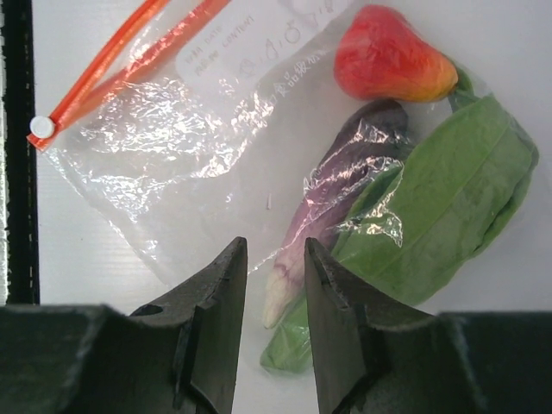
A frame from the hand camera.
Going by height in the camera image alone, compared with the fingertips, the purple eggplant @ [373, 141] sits higher.
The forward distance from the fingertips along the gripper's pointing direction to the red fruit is 11.6 cm.
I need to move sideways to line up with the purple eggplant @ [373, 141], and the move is 6.2 cm to the right.
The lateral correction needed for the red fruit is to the right.
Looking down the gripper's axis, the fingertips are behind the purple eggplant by 8.4 cm.
